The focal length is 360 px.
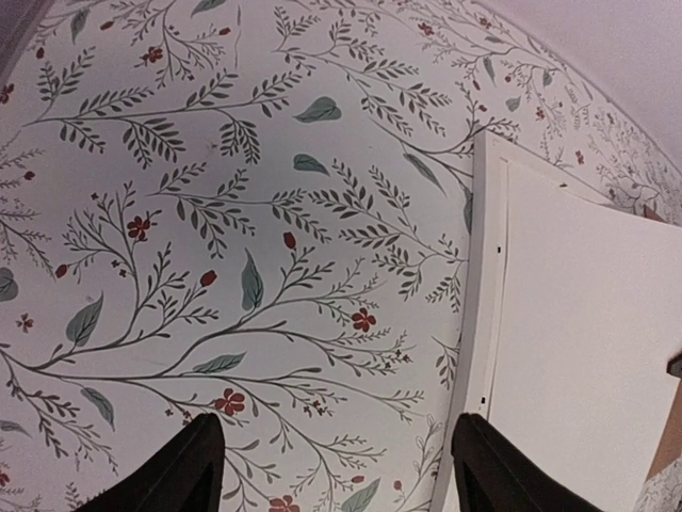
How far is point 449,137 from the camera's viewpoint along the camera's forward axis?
25.6 centimetres

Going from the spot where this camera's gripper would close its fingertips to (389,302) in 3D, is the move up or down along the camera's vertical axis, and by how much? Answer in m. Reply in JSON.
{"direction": "up", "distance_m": 0.020}

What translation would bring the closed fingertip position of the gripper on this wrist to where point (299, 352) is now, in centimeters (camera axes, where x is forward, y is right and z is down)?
(10.3, -2.1, 0.5)

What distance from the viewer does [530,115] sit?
0.984 ft

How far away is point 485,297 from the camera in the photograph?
0.247 m

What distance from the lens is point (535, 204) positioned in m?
0.279

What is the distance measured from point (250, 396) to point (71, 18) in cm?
27.8

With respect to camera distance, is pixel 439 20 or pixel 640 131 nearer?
pixel 439 20

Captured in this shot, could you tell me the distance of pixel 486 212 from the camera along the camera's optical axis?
10.06 inches

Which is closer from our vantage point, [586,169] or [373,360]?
[373,360]

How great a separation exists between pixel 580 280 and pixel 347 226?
0.797 feet

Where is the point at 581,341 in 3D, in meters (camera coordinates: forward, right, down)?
(0.287, 0.233, 0.087)

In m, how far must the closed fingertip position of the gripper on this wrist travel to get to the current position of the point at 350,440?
0.122

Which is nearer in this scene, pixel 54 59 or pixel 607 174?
pixel 54 59

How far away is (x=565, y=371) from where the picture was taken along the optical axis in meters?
0.274

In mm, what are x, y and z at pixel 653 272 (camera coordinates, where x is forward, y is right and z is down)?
(345, 407, 28)

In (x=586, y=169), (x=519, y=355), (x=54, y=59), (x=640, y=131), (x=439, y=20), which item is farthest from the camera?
(x=640, y=131)

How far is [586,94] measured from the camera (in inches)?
14.14

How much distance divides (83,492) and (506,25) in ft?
1.771

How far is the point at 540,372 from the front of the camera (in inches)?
10.28

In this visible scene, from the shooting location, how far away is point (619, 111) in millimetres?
396

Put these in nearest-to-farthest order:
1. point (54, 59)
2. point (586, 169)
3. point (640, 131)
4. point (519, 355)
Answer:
point (54, 59), point (519, 355), point (586, 169), point (640, 131)

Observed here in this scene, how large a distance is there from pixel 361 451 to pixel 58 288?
0.657 feet

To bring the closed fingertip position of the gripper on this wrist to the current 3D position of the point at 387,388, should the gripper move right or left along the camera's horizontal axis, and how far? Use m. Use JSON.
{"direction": "right", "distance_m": 0.030}

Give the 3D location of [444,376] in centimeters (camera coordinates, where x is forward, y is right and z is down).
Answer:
(22.7, 7.2, 8.4)

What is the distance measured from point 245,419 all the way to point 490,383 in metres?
0.174

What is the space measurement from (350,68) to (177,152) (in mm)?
132
